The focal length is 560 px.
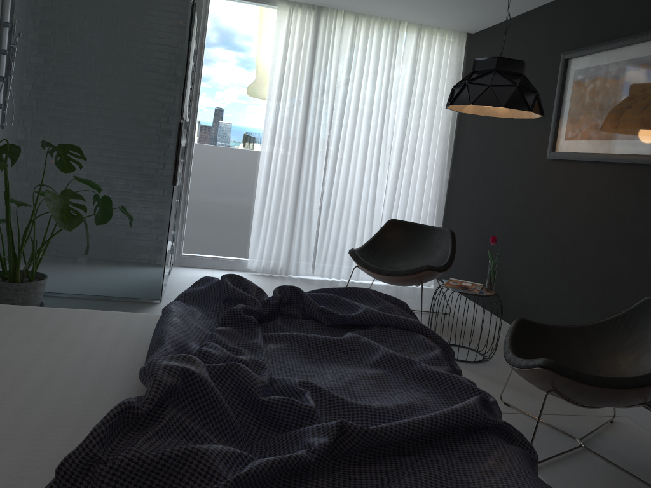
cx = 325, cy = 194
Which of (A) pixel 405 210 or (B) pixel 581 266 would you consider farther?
(A) pixel 405 210

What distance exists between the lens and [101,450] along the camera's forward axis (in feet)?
3.34

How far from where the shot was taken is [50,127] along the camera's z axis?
3688mm

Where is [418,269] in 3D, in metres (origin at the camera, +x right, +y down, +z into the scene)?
(0.68, 0.55, 4.12)

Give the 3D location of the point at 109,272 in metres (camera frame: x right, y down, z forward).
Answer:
(-1.48, 0.54, 3.85)

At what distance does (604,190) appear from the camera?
131 inches

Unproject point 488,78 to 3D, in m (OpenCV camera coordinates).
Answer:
(0.97, -0.69, 3.34)

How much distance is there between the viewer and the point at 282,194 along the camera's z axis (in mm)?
5184

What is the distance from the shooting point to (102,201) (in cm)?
350

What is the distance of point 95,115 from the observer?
3.73 meters

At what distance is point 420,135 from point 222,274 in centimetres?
227

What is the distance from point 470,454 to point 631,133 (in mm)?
2475

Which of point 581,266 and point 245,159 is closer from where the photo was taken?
point 581,266

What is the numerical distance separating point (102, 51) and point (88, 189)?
0.92 metres

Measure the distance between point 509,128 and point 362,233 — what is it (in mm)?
1682

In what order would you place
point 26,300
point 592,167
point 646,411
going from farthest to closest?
point 592,167, point 26,300, point 646,411

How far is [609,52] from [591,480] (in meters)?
2.39

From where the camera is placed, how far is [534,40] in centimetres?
424

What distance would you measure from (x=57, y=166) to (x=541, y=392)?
3.13 meters

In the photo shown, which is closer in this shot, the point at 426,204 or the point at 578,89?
the point at 578,89

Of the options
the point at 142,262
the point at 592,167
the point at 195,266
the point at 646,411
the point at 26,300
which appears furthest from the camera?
the point at 195,266

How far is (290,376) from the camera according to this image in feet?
5.48

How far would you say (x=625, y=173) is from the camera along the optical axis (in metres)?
3.17
